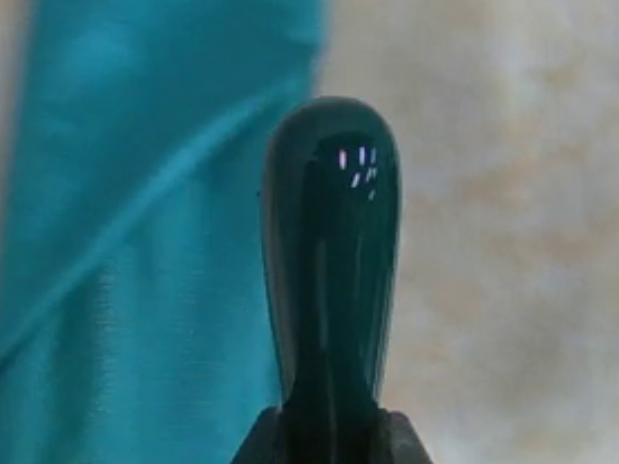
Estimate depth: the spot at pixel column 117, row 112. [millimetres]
268
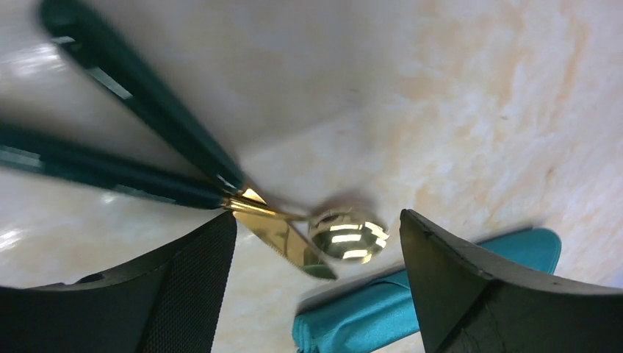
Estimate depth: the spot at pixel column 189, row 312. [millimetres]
97
